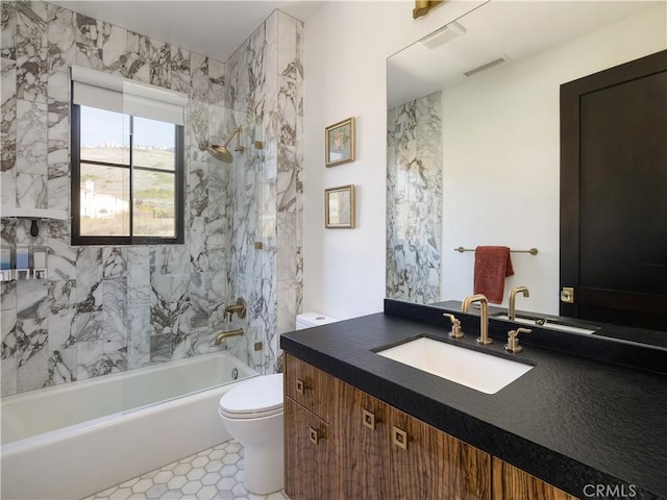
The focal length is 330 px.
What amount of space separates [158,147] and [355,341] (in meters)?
1.93

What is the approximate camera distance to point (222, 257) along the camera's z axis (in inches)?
99.6

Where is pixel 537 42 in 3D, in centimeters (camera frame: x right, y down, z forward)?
(72, -73, 117)

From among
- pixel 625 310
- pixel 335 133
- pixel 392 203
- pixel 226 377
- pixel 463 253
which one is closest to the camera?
pixel 625 310

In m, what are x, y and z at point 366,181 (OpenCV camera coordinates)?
(0.18, -0.38, 1.85)

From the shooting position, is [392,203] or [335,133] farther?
[335,133]

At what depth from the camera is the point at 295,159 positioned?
2.31m

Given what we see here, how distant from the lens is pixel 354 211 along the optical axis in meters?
1.92

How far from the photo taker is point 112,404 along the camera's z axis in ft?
7.33

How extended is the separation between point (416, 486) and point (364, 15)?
7.07 ft

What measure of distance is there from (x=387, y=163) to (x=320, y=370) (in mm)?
1095

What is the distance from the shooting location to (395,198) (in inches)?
66.4

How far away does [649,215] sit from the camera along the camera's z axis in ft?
3.04

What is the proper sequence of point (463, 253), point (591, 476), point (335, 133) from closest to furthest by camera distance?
point (591, 476), point (463, 253), point (335, 133)

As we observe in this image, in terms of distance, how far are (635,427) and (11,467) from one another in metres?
2.26

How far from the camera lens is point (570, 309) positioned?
1101 mm

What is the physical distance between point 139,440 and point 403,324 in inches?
60.5

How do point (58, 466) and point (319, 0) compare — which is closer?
point (58, 466)

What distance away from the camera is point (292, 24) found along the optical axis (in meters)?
2.25

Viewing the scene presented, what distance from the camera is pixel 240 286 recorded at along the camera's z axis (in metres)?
2.48

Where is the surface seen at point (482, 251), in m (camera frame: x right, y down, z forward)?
(0.59, 0.01, 1.33)

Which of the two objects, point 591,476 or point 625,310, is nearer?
point 591,476

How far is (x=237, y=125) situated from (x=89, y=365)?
6.47 feet
